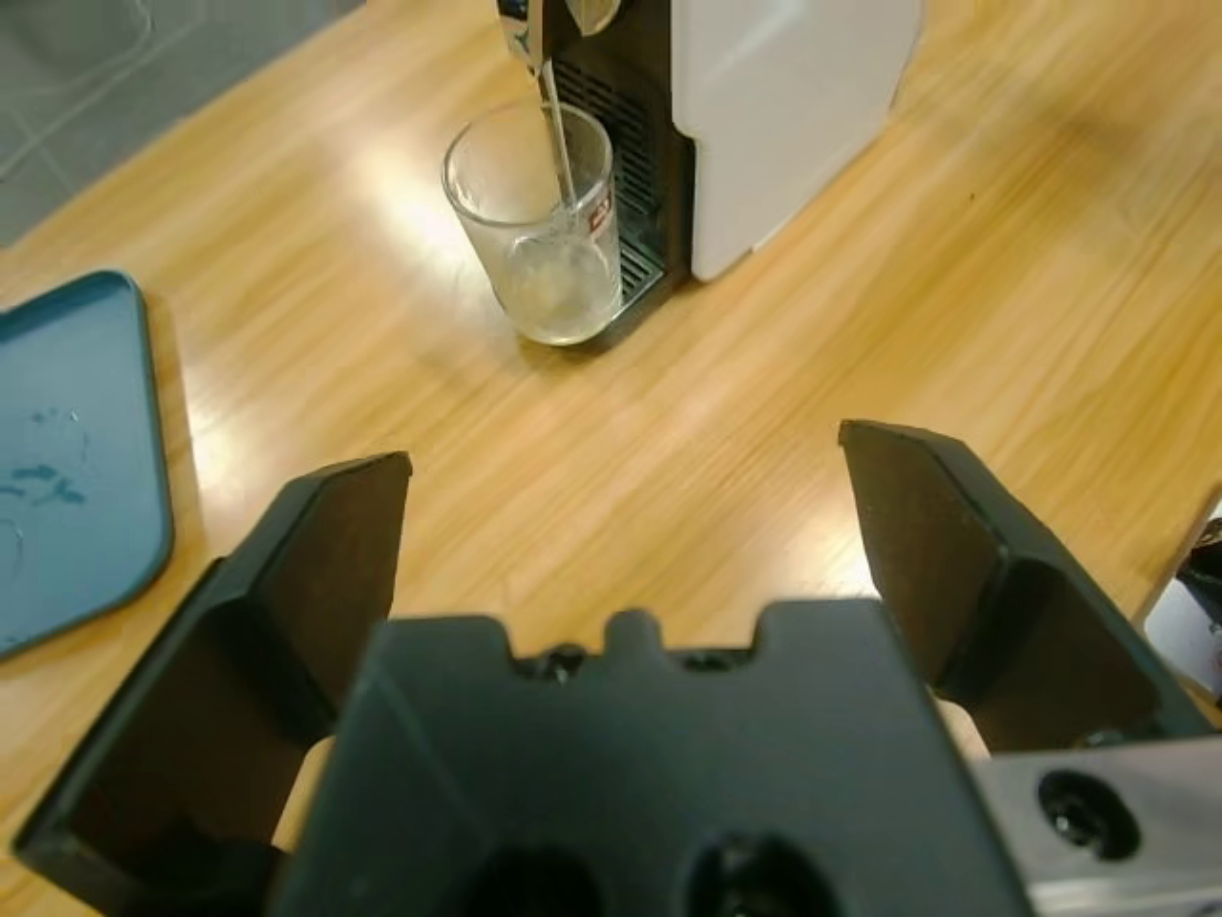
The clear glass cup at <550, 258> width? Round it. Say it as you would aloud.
seven centimetres
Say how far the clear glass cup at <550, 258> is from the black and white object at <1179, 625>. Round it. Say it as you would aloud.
thirty-two centimetres
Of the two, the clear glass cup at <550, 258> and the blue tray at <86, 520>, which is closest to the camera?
the clear glass cup
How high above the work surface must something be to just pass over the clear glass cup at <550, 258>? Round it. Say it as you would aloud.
ten centimetres
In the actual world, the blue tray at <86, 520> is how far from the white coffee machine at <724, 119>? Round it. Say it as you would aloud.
thirty-nine centimetres
